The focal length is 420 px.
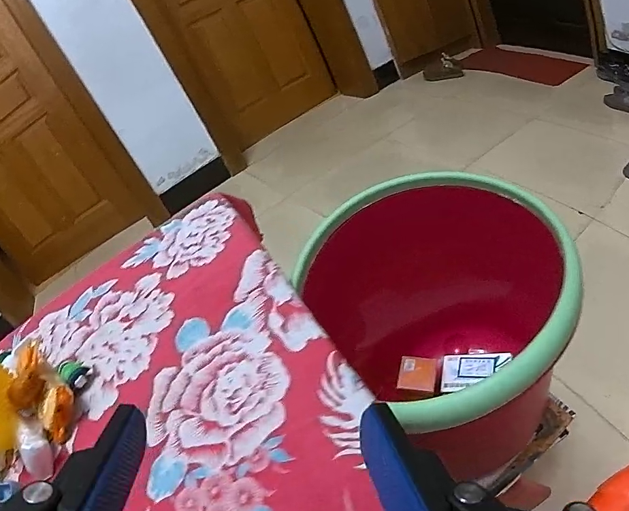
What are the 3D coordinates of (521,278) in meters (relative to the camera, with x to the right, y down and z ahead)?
(0.208, 0.018, 0.383)

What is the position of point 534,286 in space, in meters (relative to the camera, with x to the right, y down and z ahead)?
(0.212, 0.023, 0.362)

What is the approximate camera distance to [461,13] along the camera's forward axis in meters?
2.268

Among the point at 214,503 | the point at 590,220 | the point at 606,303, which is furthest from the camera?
the point at 590,220

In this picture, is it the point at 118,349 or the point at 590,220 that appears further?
the point at 590,220

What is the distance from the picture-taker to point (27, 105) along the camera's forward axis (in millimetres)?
1546

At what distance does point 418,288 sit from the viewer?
46.3 cm

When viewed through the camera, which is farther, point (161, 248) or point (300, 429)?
point (161, 248)

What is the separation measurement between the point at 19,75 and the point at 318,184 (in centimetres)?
148.8

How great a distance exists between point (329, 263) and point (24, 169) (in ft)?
6.476

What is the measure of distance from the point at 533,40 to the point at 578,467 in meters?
2.525

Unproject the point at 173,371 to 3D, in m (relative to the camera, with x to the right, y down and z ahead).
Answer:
(-0.109, 0.089, 0.302)

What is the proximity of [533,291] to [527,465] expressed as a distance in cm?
20.4

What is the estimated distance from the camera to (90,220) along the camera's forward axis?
6.348ft

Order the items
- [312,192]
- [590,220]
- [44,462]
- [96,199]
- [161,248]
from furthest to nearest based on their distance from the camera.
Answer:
[96,199]
[312,192]
[590,220]
[161,248]
[44,462]

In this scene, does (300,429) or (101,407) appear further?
(101,407)

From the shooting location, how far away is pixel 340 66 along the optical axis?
2245mm

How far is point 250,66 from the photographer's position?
6.828 ft

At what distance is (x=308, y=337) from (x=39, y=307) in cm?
206.1

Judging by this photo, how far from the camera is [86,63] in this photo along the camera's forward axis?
4.750ft

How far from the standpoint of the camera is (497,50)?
2.268m

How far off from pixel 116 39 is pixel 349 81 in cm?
131.2

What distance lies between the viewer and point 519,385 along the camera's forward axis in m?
0.216
